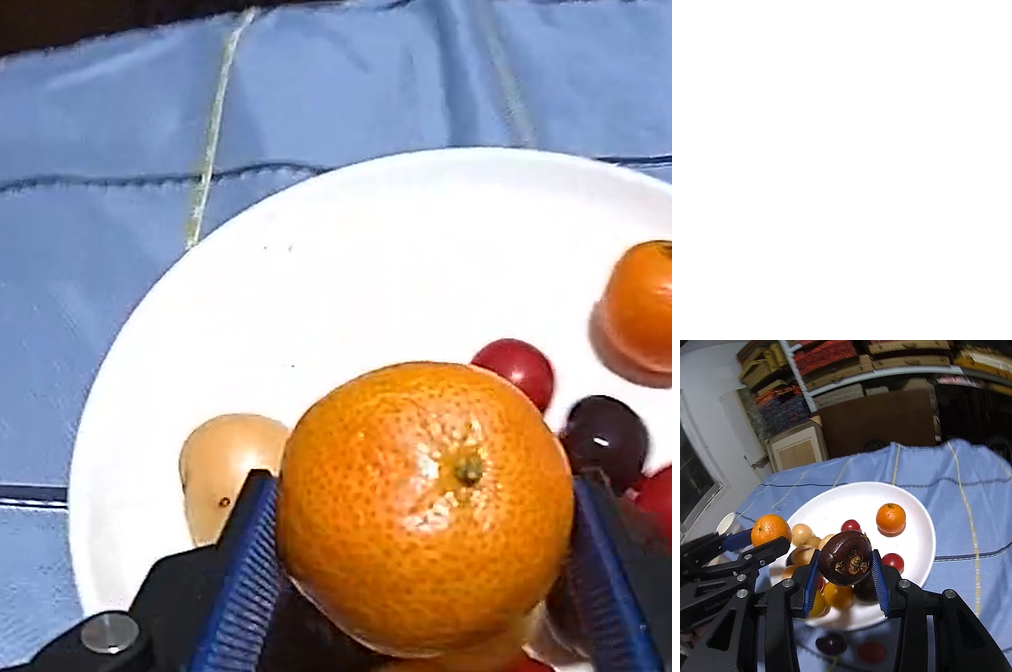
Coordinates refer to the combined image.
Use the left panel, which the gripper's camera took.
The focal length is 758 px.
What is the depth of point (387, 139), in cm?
35.5
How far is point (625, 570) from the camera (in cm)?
9.0
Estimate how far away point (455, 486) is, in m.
0.099
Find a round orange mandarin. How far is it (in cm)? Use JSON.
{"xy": [429, 510], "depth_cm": 9.8}
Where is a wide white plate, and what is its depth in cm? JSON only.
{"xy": [237, 282], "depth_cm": 25.6}
